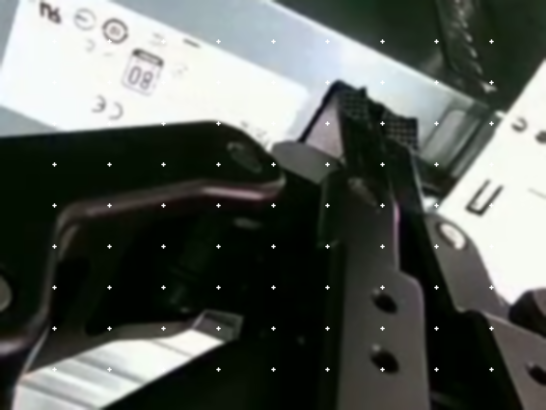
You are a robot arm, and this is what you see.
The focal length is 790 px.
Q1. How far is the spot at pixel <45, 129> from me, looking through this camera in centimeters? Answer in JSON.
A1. {"estimate_cm": 23}

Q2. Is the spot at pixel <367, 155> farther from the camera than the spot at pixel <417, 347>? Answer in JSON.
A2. {"estimate": true}

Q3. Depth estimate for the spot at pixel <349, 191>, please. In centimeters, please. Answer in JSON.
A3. {"estimate_cm": 12}

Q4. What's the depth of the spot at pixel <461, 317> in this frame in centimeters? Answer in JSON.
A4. {"estimate_cm": 10}

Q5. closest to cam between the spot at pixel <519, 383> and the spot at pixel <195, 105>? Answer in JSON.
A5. {"estimate": "spot at pixel <519, 383>"}

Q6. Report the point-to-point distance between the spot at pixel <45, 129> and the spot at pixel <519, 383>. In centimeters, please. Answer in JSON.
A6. {"estimate_cm": 17}

